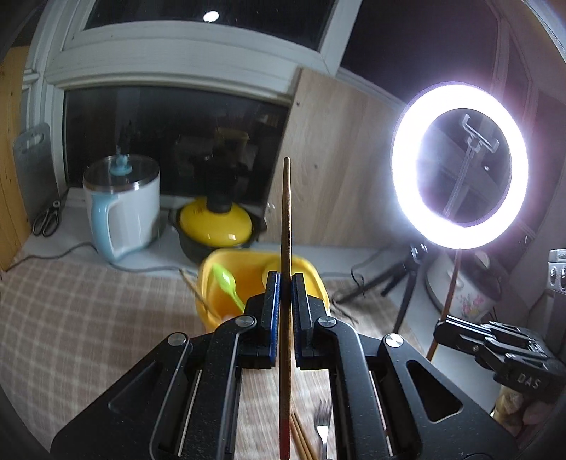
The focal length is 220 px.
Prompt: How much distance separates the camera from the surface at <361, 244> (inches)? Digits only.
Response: 24.9

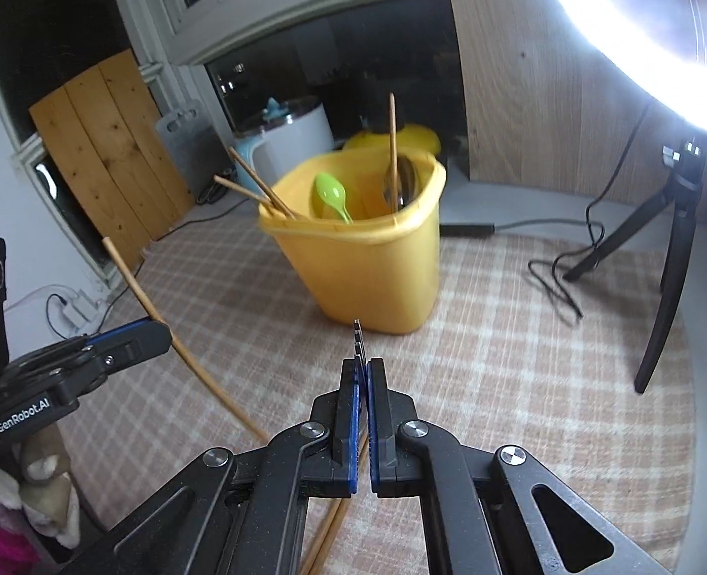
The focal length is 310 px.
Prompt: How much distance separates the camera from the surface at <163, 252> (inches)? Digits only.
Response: 21.8

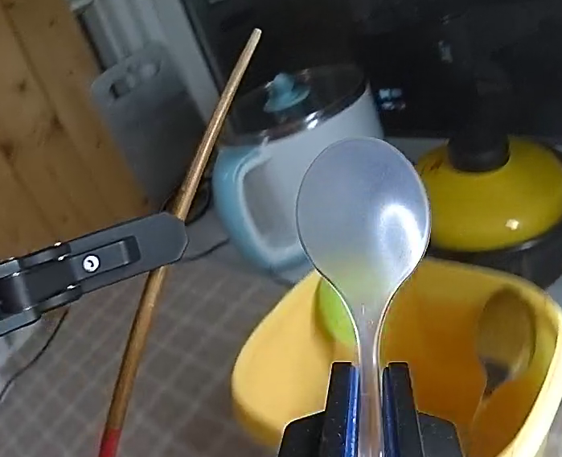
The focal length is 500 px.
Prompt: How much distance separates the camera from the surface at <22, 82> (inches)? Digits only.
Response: 22.5

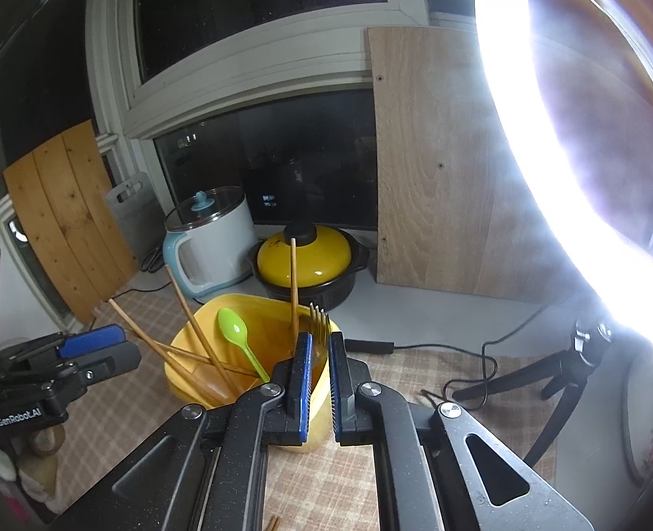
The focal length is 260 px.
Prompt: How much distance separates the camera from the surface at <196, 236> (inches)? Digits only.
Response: 15.2

